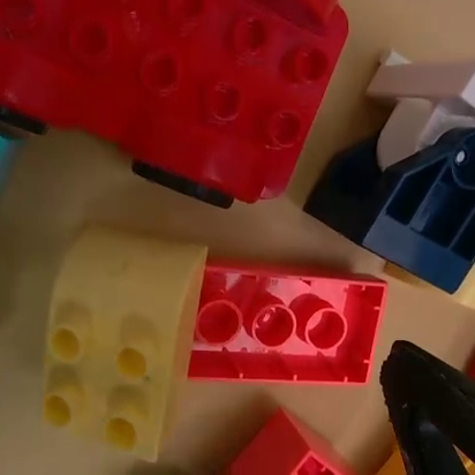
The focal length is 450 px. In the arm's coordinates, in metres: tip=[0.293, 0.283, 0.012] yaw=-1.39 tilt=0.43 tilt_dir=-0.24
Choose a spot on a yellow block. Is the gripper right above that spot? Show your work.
Yellow block: pixel (114, 342)
Going straight down, the gripper lands at: (180, 354)
Error right in the image ≈ -0.015 m
Error up in the image ≈ 0.003 m
Image right, in the arm's axes = (cos(yaw), sin(yaw)) = (cos(-1.39), sin(-1.39)) = (0.180, -0.984)
Image up, in the arm's axes = (-sin(yaw), cos(yaw)) = (0.984, 0.180)
Move = error right * image right + error up * image up = -0.015 * (0.180, -0.984) + 0.003 * (0.984, 0.180) = (0.000, 0.015) m
Target = tip + move = (0.293, 0.283) + (0.000, 0.015) = (0.293, 0.298) m
Distance to move = sqrt(0.000^2 + 0.015^2) = 0.015 m
Lined up (within 0.02 m)? 0.015 < 0.02, so yes
